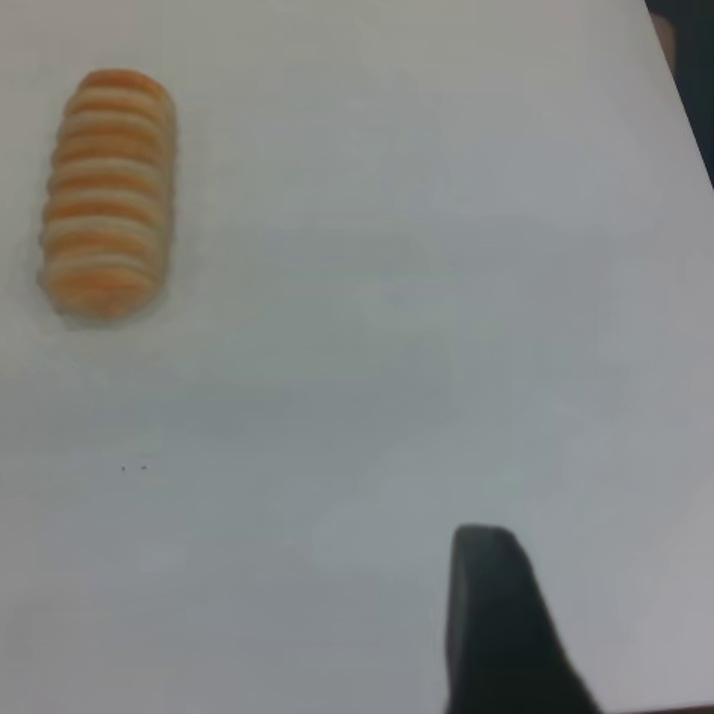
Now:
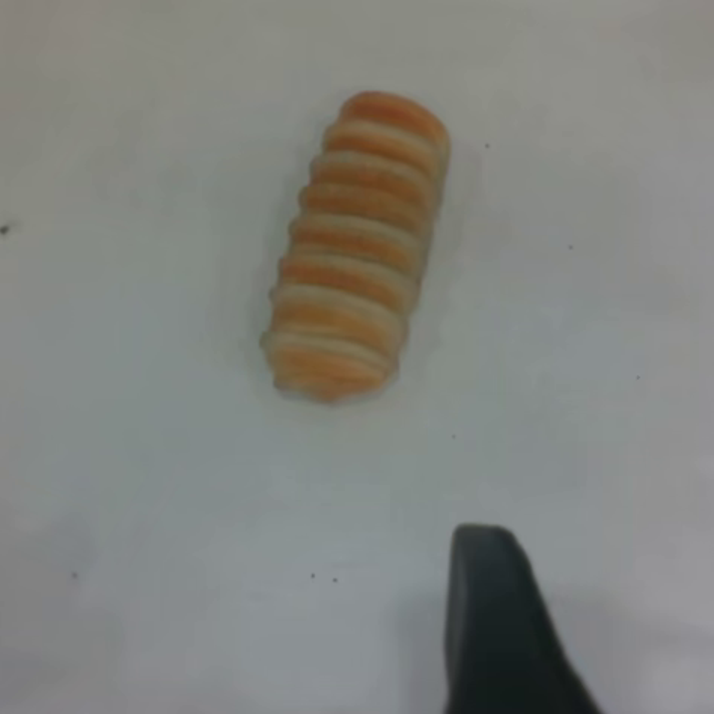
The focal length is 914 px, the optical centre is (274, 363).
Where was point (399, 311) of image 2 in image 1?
[154, 227]
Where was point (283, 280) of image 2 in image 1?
[48, 223]
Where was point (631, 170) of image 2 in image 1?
[329, 115]
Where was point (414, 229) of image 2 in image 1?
[157, 165]
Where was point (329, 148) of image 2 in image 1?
[72, 112]
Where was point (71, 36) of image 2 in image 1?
out of view
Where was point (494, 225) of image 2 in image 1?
[228, 169]
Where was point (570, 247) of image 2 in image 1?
[292, 177]
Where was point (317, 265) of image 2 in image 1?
[76, 201]
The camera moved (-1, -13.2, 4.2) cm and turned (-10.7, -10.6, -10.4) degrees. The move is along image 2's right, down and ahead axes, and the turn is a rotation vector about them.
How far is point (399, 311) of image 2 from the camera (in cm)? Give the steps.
Match in image 1: (154, 227)
Lens distortion: small
With the camera's turn undone = (154, 227) rotated by (10.7, 10.6, 10.4) degrees = (365, 42)
Parallax in y = 42 − 311 = -269 px
Pixels from centre = 42 − 363 = -321 px
Depth = (focal length × move down − pixels from centre × move ahead) ÷ parallax = (914 × (-13.2) − (-321) × 4.2) ÷ (-269) = (-12064.8 − (-1348.2)) ÷ (-269) = -10716.6 ÷ (-269) = 39.8 cm
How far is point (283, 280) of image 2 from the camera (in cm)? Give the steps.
Match in image 1: (48, 223)
Lens distortion: small
With the camera's turn undone = (48, 223) rotated by (10.7, 10.6, 10.4) degrees = (259, 23)
Parallax in y = 23 − 280 = -257 px
Pixels from centre = 23 − 363 = -340 px
Depth = (focal length × move down − pixels from centre × move ahead) ÷ parallax = (914 × (-13.2) − (-340) × 4.2) ÷ (-257) = (-12064.8 − (-1428)) ÷ (-257) = -10636.8 ÷ (-257) = 41.4 cm
